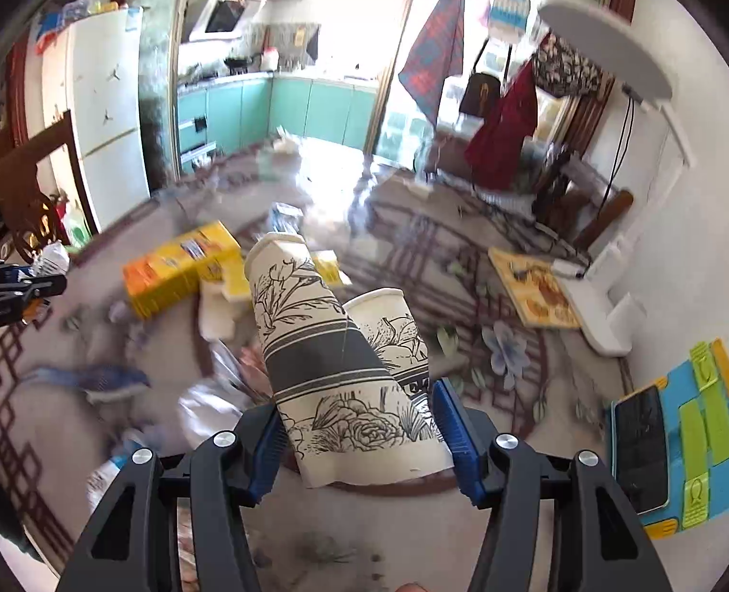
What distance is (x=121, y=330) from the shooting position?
0.746 ft

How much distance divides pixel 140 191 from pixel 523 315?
83.04 inches

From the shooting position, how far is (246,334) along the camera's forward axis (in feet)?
0.858

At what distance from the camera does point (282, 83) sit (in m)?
2.161

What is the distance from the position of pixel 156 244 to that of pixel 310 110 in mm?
2597

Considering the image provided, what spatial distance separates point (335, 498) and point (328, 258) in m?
0.211

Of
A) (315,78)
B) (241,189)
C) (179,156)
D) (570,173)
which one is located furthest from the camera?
(315,78)

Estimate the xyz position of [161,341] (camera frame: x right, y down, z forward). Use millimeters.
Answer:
(-196, 41, 233)

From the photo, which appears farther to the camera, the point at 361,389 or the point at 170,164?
the point at 170,164

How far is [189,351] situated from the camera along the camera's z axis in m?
0.235

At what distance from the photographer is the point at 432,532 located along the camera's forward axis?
0.167 m

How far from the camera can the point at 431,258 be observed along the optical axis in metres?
0.403

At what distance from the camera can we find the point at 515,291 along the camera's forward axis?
38.3 centimetres

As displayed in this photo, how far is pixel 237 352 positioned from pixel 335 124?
2.669 metres

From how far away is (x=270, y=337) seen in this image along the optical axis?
9.4 cm

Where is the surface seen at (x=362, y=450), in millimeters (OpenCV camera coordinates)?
(-1, 41, 71)

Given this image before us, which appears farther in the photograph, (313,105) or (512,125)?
(313,105)

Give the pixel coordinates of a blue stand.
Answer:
(673,435)
